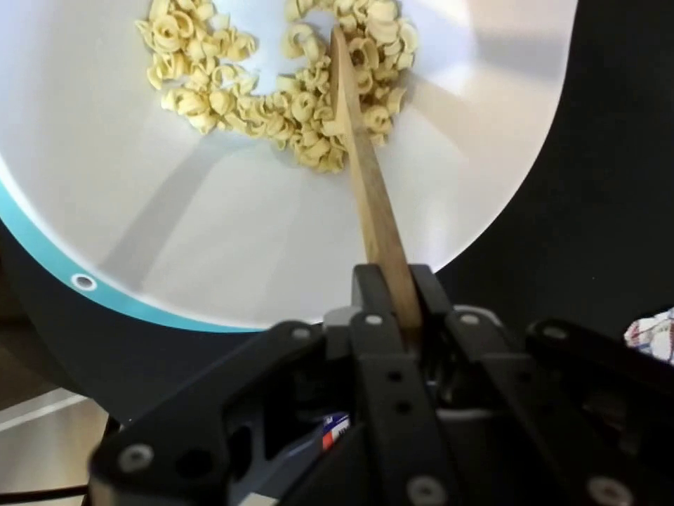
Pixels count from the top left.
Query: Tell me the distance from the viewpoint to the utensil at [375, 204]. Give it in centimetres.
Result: 19.5 cm
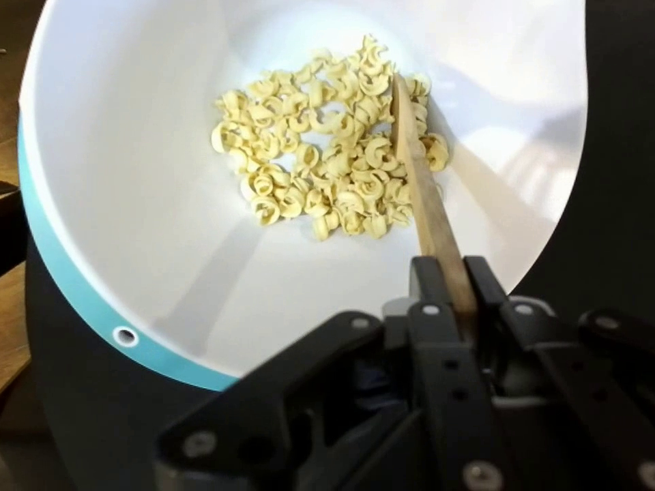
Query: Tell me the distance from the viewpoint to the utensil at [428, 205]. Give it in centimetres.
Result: 19.1 cm
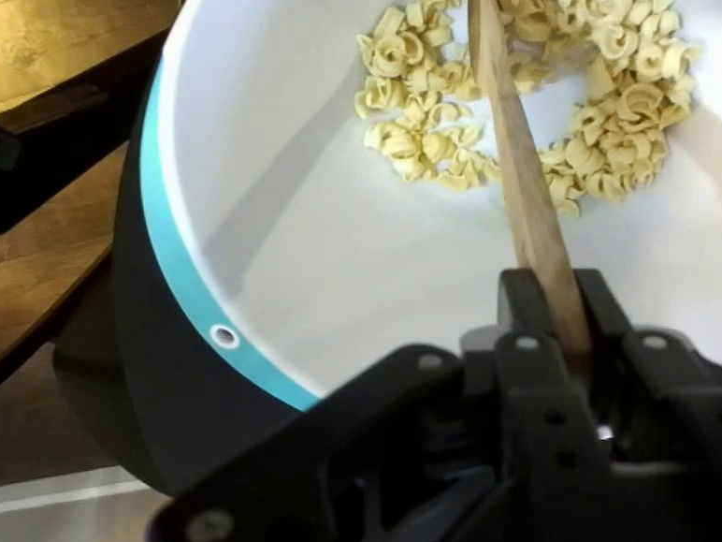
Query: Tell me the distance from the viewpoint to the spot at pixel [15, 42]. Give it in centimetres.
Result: 133.0 cm
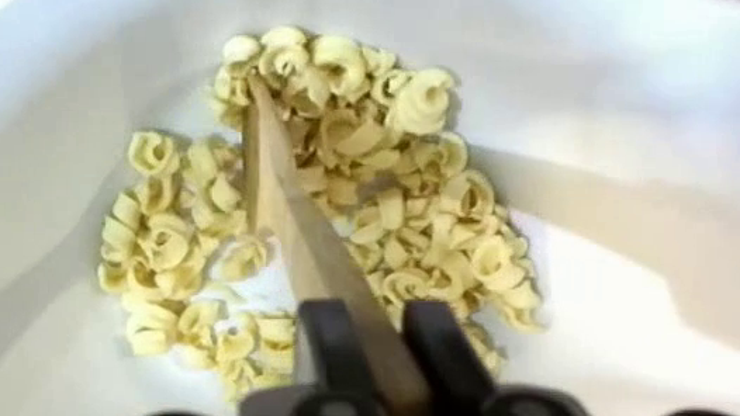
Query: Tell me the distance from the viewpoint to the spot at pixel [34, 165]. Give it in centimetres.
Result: 33.4 cm
